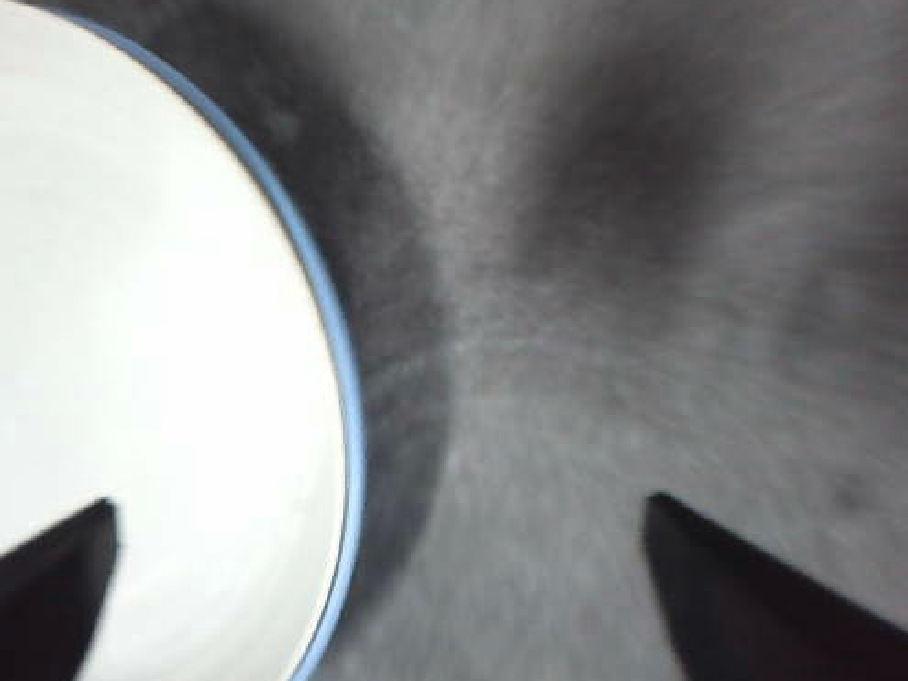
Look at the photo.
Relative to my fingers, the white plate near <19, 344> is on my left.
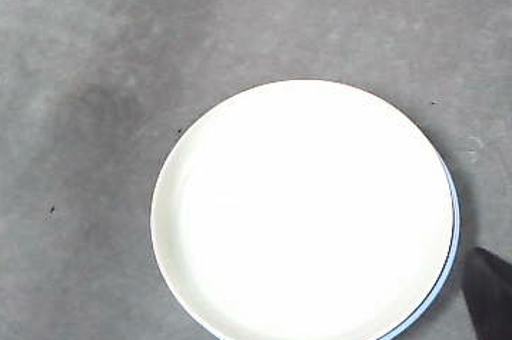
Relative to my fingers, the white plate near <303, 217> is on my right.
